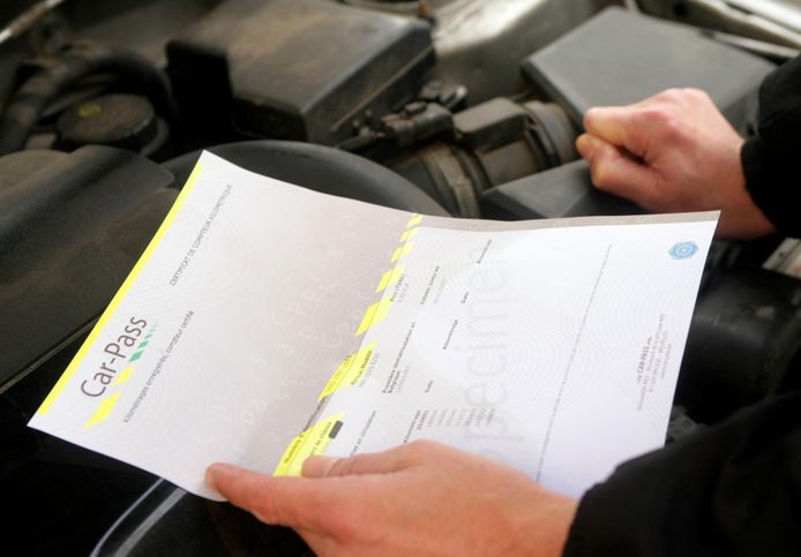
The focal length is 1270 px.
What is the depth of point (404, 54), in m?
0.827
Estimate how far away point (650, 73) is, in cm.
83.7
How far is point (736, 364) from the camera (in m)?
0.657
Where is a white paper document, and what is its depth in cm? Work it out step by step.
Pixel: (381, 338)
Edge pixels: (76, 356), (686, 324)
Size in pixels = √((686 - 76)² + (356 - 324)²) = 611 px
Physical size ≈ 27.7 cm
Depth = focal length · physical size / size in pixels = 1270 · 27.7 / 611 = 57.6 cm
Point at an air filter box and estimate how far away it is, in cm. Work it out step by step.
Pixel: (643, 65)
Edge pixels: (525, 60), (768, 72)
Size in pixels = √((768 - 525)² + (72 - 60)²) = 243 px
Physical size ≈ 16.2 cm
Depth = focal length · physical size / size in pixels = 1270 · 16.2 / 243 = 84.7 cm
